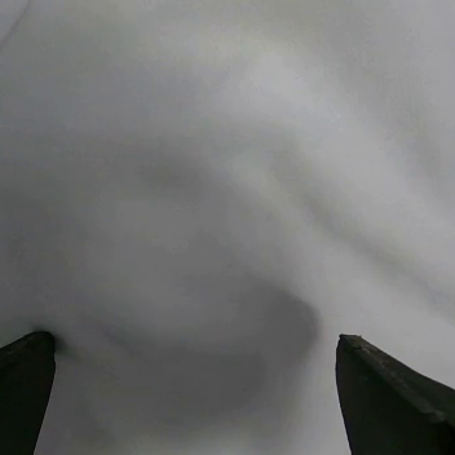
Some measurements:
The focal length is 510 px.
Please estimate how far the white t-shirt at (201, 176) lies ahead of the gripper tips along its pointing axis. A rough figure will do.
3 cm
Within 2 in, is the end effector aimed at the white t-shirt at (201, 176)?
Yes
